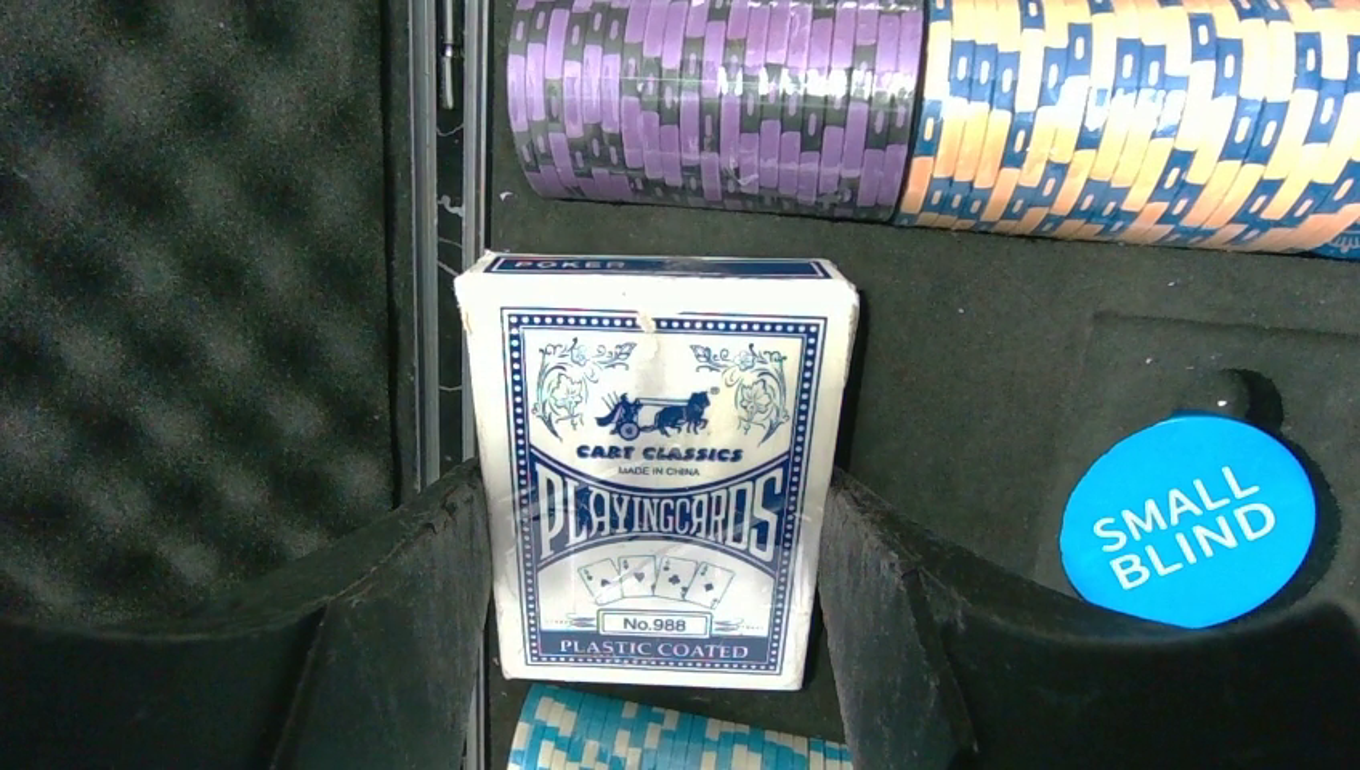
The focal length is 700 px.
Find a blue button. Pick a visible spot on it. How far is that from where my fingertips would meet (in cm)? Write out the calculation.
Where the fingertips would meet: pixel (656, 474), depth ≈ 14.9 cm
Blue button: pixel (1192, 506), depth ≈ 14.5 cm
Forward = object depth - fingertip depth = 14.5 - 14.9 = -0.4 cm
Right of the fingertips ≈ 11.4 cm
Down from the fingertips ≈ 0.7 cm
Straight-line distance = sqrt(forward^2 + right^2 + down^2) = sqrt((-0.4)^2 + 11.4^2 + 0.7^2) = 11.4 cm
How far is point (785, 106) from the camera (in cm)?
11.0
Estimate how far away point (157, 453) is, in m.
0.146
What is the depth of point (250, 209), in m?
0.141
